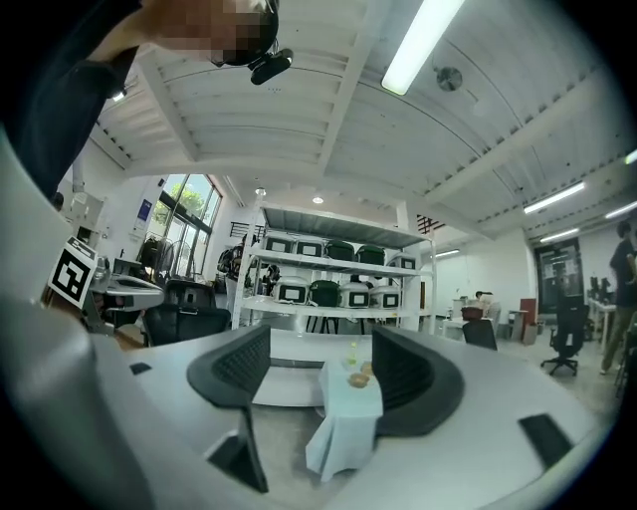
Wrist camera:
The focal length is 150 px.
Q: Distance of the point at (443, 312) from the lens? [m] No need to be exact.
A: 3.92
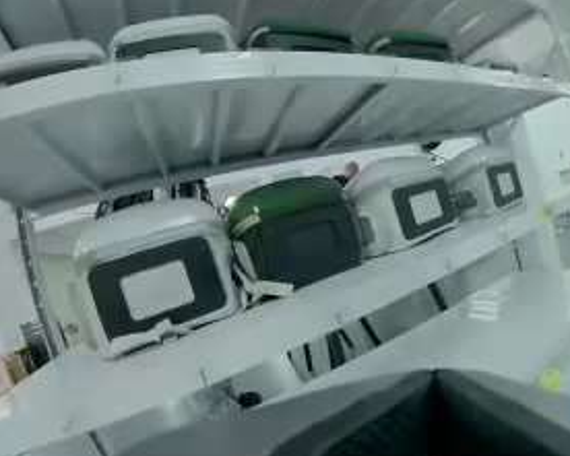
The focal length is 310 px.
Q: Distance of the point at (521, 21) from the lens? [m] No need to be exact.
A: 0.95
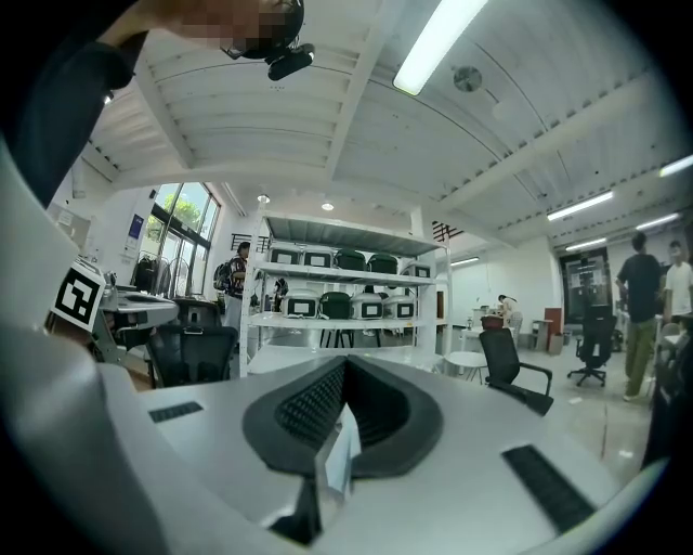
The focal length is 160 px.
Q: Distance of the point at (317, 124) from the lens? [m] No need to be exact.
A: 1.29
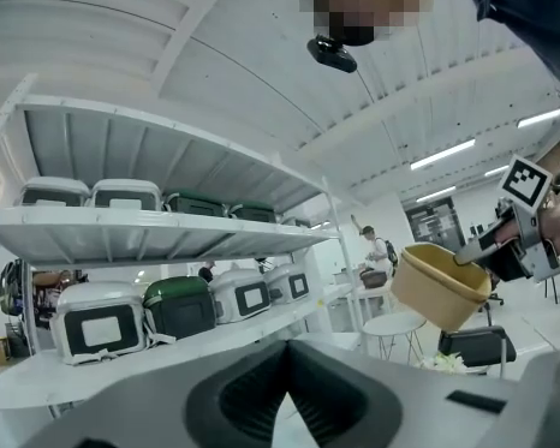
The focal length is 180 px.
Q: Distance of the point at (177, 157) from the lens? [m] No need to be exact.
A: 0.82
